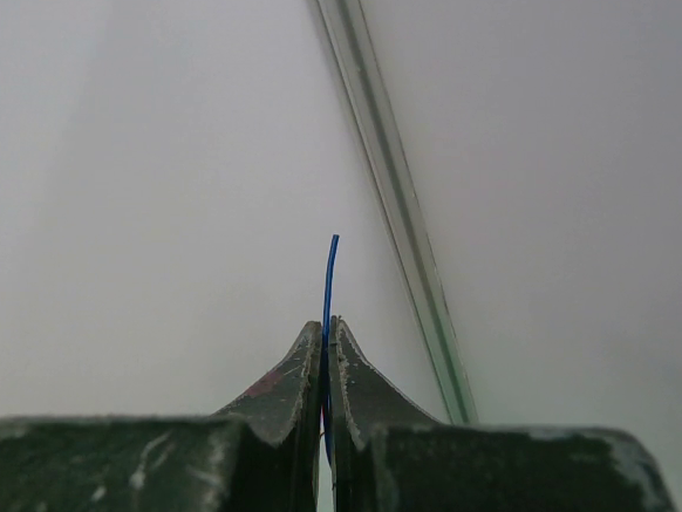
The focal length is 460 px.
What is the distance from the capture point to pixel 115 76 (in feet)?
1.21

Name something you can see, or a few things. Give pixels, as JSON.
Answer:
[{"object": "single blue wire", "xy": [329, 270]}]

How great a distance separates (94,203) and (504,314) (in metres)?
0.38

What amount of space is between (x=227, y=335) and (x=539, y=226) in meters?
0.32

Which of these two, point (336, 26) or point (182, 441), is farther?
point (336, 26)

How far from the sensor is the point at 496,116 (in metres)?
0.32

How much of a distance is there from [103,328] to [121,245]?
87 millimetres

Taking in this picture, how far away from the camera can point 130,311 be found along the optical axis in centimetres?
43.8

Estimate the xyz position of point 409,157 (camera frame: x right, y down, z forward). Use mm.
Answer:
(66, -95, 449)

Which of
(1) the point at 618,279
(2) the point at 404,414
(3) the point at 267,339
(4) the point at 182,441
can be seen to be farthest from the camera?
(3) the point at 267,339

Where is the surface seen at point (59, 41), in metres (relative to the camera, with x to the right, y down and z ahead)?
(-0.216, -0.164, 0.350)

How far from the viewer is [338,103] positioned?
1.433 ft

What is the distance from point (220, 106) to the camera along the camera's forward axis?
1.323 ft

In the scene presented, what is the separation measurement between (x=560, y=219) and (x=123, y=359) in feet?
1.35

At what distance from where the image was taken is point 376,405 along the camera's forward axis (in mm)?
81

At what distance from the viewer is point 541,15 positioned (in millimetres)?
257

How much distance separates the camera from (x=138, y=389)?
0.47 metres

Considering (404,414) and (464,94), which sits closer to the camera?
(404,414)
